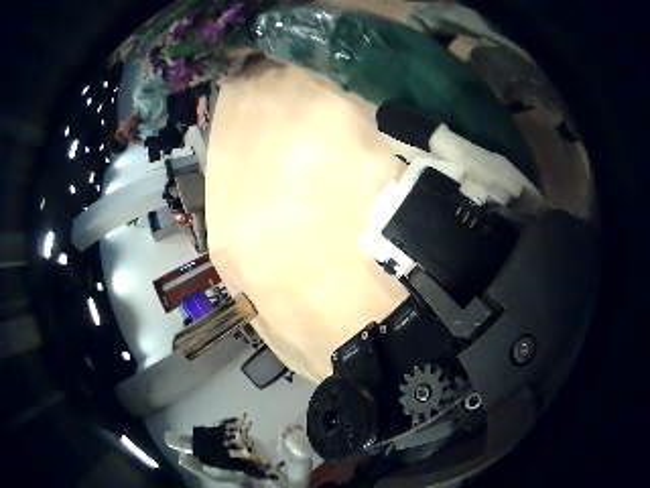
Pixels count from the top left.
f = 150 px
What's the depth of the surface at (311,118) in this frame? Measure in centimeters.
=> approx. 10.9 cm
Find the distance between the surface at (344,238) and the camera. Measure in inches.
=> approx. 5.4 in
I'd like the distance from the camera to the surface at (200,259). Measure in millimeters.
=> approx. 3452 mm
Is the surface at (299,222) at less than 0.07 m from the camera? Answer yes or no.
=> no
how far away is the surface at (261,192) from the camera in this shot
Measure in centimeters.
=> approx. 19.1 cm
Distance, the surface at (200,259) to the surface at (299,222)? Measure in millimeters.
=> approx. 4632 mm
